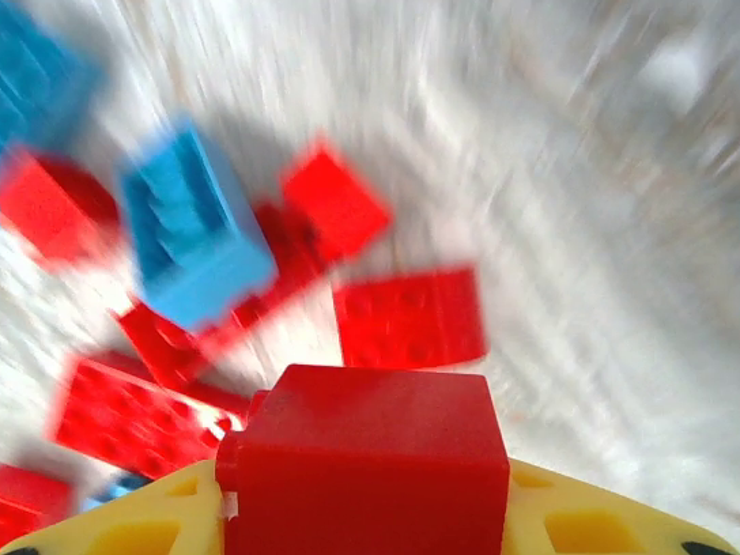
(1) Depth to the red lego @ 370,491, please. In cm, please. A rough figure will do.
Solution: ~7 cm
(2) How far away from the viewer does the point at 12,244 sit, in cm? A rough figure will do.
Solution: ~19 cm
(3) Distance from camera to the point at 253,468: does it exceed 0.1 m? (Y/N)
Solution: N
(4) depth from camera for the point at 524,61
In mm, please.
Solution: ~180 mm
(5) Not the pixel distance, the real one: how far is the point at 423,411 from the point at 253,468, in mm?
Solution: ~26 mm
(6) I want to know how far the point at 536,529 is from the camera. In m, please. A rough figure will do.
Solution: ~0.07 m
